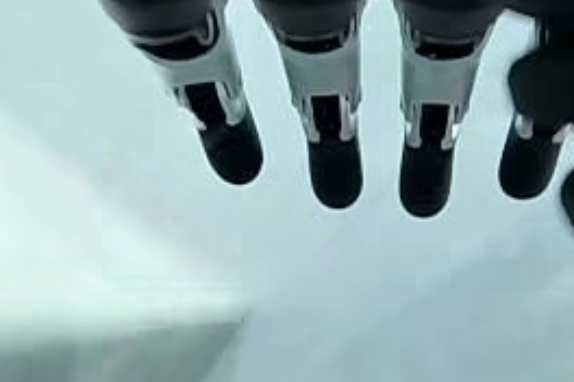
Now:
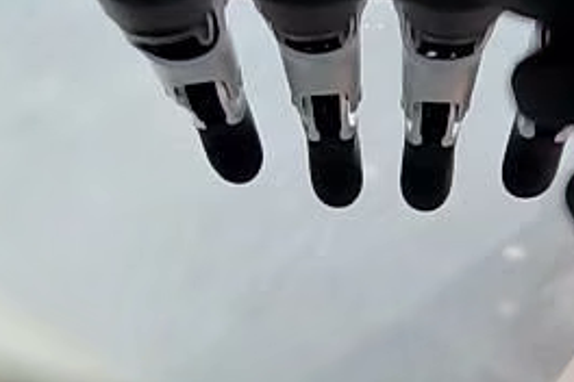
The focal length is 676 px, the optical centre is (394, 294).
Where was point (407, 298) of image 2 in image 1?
[482, 249]
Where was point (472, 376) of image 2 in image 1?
[541, 327]
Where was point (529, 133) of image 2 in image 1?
on the gripper
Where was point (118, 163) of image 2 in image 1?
hidden
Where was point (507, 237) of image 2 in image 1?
out of view
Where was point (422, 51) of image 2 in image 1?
on the gripper
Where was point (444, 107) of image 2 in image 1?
on the gripper
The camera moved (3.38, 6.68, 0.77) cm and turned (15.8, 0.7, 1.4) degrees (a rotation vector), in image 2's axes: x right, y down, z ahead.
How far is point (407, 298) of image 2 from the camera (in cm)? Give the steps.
Same point in image 1: (482, 249)
Lens distortion: small
Without the rotation = (482, 249) rotated by (-15.8, -0.7, -1.4) degrees = (476, 435)
Shift in y = 435 - 298 = 137 px
Pixels from centre = 435 - 294 = 141 px
Depth = (focal length · move down - pixels from centre · move ahead) / shift = (676 · 6.68 - 141 · 0.77) / 137 = (4515.68 - 108.57) / 137 = 4407.11 / 137 = 32.2 cm
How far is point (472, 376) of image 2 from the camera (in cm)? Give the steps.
Same point in image 1: (541, 327)
Lens distortion: small
Without the rotation = (541, 327) rotated by (-15.8, -0.7, -1.4) degrees = (543, 517)
Shift in y = 517 - 376 = 141 px
Pixels from centre = 517 - 294 = 223 px
Depth = (focal length · move down - pixels from centre · move ahead) / shift = (676 · 6.68 - 223 · 0.77) / 141 = (4515.68 - 171.71) / 141 = 4343.97 / 141 = 30.8 cm
